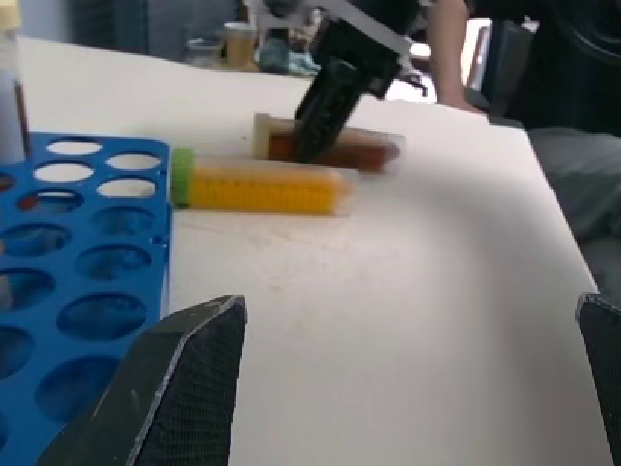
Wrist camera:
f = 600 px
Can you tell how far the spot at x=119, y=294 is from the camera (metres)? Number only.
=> 0.219
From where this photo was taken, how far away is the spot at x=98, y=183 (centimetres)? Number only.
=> 29.8
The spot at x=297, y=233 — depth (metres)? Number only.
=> 0.369
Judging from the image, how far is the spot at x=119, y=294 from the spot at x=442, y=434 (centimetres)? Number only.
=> 13.5
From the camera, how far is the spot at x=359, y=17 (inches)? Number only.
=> 15.9
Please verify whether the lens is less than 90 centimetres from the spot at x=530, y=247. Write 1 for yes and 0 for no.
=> 1
